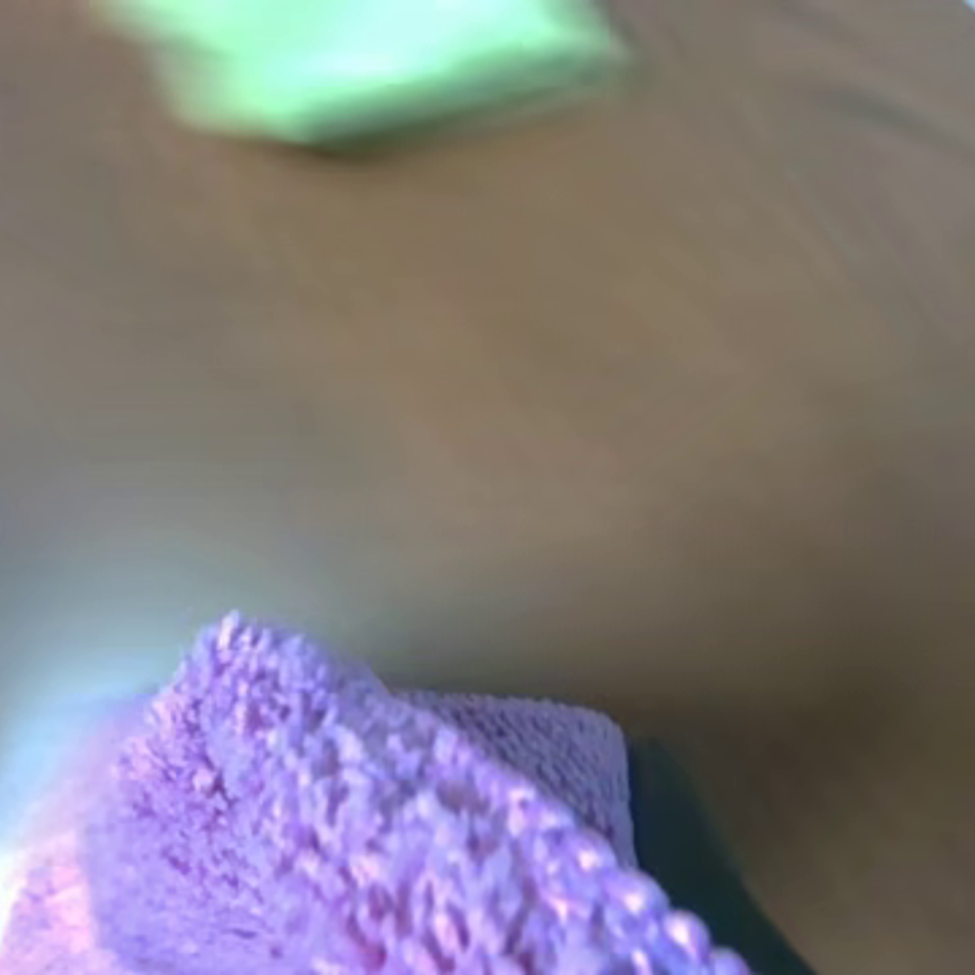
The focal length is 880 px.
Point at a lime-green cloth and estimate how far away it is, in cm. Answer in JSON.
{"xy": [323, 71], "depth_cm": 32.3}
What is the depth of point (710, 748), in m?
0.29
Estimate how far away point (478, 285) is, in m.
0.34
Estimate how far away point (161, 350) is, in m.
0.32
